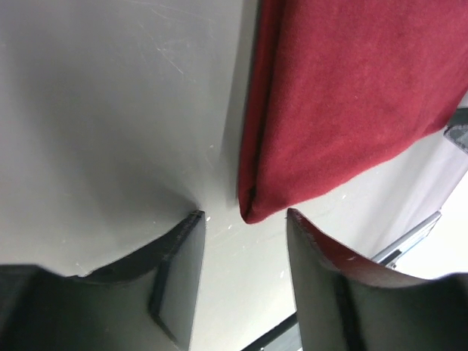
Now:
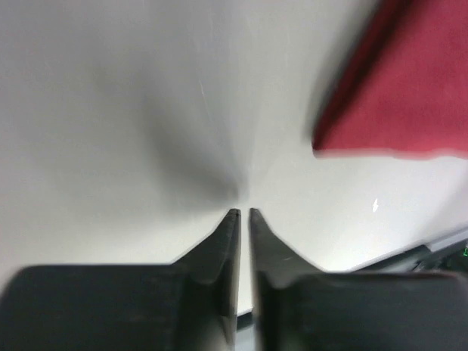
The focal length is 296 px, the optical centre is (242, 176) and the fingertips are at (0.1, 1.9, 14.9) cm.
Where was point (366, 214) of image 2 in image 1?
[277, 279]
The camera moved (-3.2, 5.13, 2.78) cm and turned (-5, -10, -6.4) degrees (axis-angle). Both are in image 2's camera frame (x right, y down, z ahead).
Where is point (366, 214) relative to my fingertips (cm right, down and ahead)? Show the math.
In image 1: (277, 279)
Lens distortion: small
Without the rotation = (277, 279) rotated by (5, 10, 6.4) degrees = (319, 260)
Disparity in x = 319 − 366 = -47 px
Pixels from centre = 319 − 242 = 77 px
Depth = (focal length × move right − pixels from centre × move ahead) / disparity = (296 × (-3.2) − 77 × 2.78) / (-47) = (-947.2 − 214.06) / (-47) = -1161.26 / (-47) = 24.7 cm
Right of the camera = (x − centre x) × depth / focal length = (366 − 242) × 24.7 / 296 = 10.3 cm
Down from the camera = (y − centre y) × depth / focal length = (214 − 176) × 24.7 / 296 = 3.2 cm
Offset = (right, down, depth) − fingertips = (10.3, 3.2, 24.7) − (0.1, 1.9, 14.9) = (10.2, 1.3, 9.8) cm
Would closing now pinch that exact spot? no
